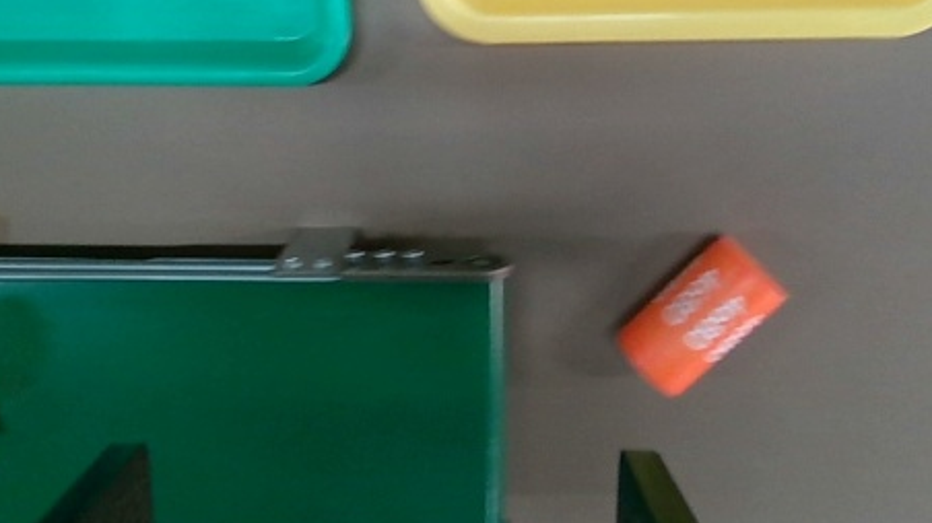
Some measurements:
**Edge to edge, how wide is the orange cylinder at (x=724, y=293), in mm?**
46 mm

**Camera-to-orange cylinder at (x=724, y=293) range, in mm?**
410 mm

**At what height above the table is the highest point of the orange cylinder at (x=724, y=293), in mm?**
39 mm

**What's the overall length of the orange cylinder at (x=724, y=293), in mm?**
84 mm

